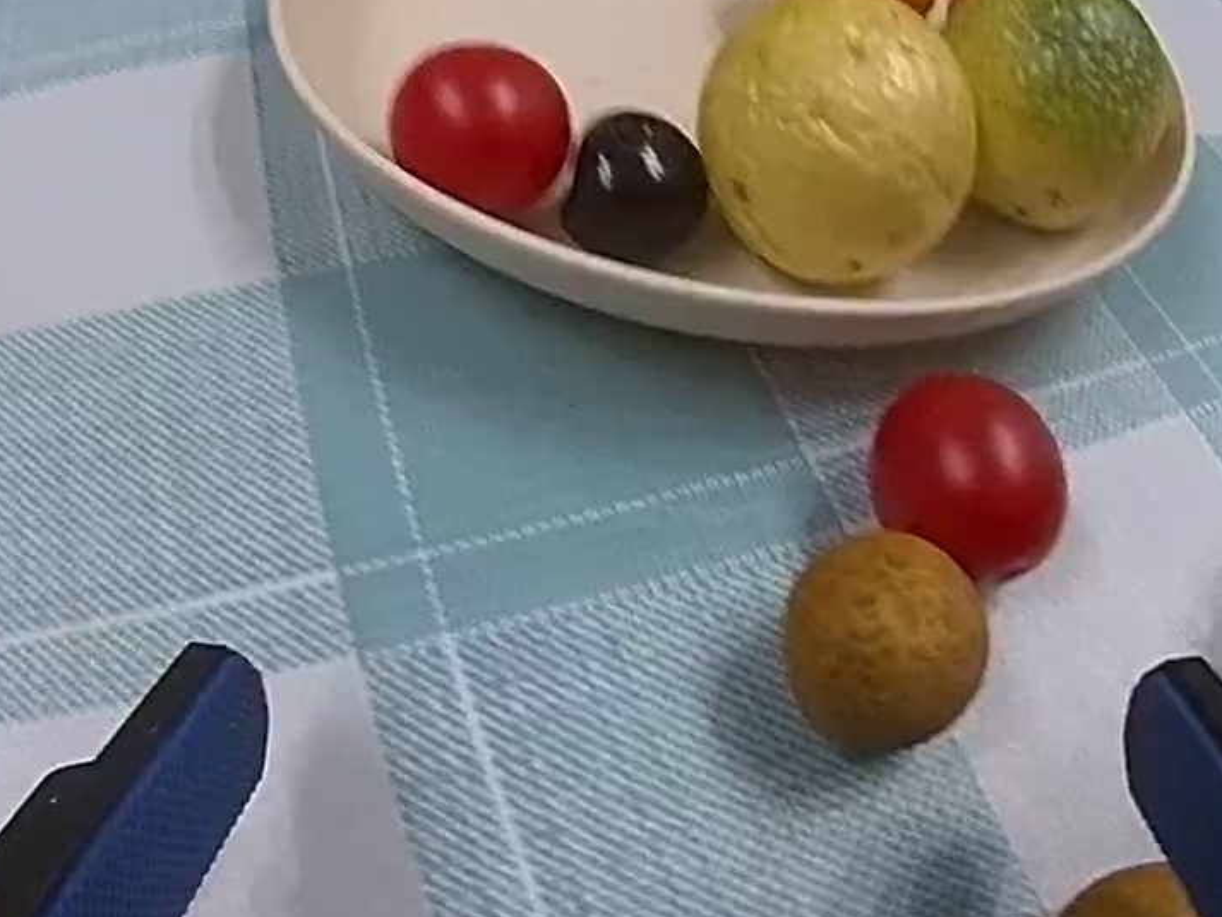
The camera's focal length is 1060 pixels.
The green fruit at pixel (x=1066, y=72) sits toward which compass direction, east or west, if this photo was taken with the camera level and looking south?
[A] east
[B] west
[B] west
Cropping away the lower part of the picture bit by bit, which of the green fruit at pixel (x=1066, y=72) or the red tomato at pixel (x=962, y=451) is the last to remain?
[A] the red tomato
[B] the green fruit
[B] the green fruit
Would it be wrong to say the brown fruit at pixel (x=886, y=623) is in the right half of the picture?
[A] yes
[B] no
[B] no
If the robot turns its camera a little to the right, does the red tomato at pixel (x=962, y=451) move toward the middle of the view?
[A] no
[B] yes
[B] yes
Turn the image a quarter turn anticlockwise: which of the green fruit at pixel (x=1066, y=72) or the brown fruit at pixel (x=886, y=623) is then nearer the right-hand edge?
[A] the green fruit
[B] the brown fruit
[B] the brown fruit
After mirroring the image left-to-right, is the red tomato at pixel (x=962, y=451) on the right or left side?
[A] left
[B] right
[A] left
